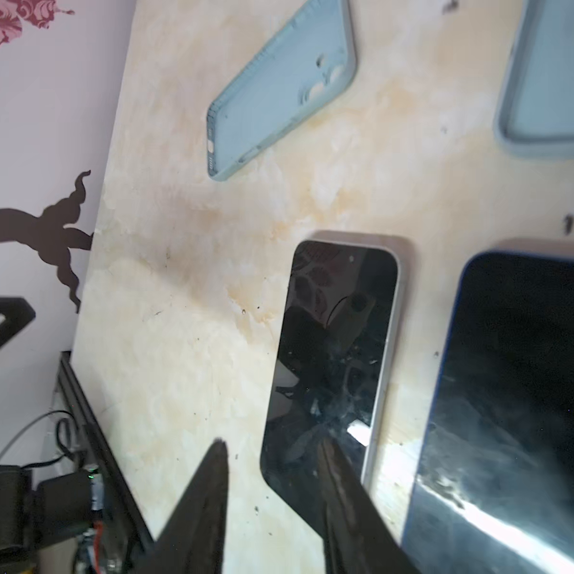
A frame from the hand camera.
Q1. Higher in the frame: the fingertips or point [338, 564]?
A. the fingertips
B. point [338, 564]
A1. A

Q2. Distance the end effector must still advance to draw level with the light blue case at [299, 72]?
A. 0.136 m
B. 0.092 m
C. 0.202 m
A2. C

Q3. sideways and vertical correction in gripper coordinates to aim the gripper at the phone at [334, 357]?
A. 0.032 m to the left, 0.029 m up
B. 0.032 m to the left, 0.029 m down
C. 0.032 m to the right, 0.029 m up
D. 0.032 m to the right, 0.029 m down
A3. D

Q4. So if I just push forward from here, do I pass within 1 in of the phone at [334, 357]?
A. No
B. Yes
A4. A

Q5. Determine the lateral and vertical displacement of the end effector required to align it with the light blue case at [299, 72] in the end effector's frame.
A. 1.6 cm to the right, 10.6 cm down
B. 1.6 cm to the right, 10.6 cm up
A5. B

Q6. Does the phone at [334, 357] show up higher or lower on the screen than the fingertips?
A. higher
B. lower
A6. A

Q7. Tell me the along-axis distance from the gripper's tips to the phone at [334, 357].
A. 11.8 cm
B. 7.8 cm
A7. B

